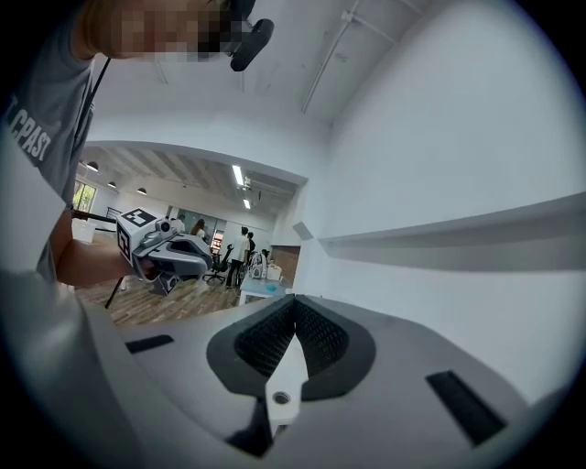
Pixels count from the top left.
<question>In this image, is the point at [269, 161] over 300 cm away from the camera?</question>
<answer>No.</answer>
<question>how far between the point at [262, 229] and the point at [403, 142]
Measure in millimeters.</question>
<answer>About 4970 mm, straight-line.</answer>
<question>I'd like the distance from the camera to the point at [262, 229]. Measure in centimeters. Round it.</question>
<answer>It's roughly 513 cm from the lens.</answer>
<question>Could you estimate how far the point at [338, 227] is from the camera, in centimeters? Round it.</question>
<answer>97 cm.</answer>
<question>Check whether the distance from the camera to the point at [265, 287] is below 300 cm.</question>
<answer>Yes.</answer>
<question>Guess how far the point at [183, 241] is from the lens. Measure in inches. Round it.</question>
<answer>Depth: 8 in.</answer>
